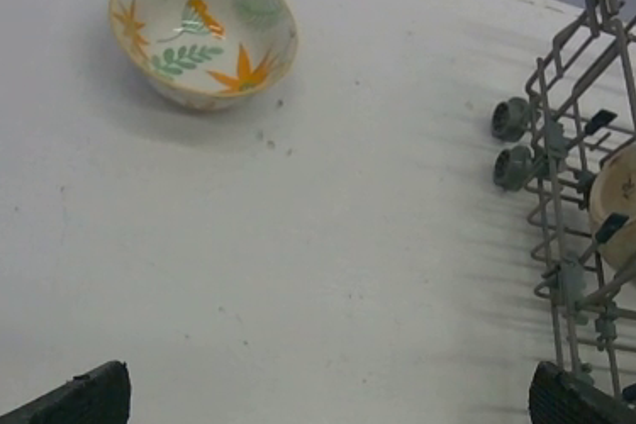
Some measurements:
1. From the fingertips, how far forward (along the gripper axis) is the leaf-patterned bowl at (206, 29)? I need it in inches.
15.1 inches along the approach axis.
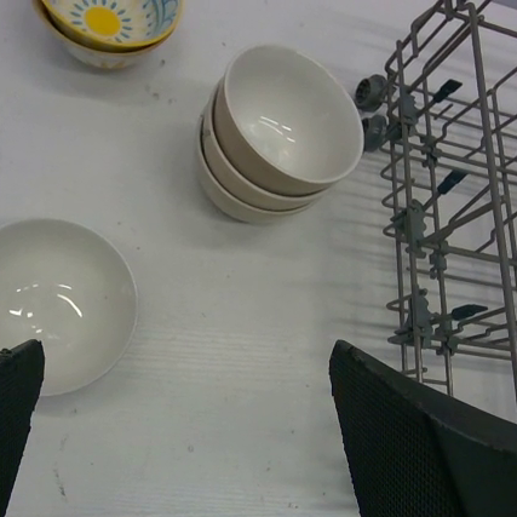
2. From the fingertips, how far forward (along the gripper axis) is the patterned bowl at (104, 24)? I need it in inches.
14.5 inches along the approach axis.
